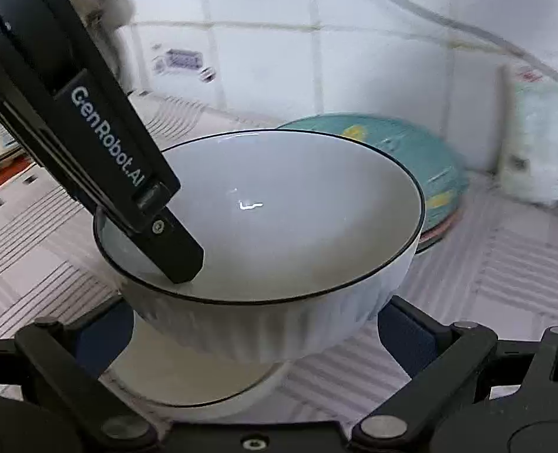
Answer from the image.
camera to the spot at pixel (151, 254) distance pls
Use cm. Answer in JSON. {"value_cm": 12.7}
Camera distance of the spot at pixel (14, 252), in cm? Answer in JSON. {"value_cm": 37.9}
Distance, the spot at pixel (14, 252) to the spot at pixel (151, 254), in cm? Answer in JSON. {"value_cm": 33.9}
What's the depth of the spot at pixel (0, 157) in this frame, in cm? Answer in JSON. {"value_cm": 51.3}
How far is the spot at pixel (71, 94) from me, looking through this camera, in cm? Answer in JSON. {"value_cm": 8.8}
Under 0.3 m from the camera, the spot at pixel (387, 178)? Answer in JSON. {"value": true}
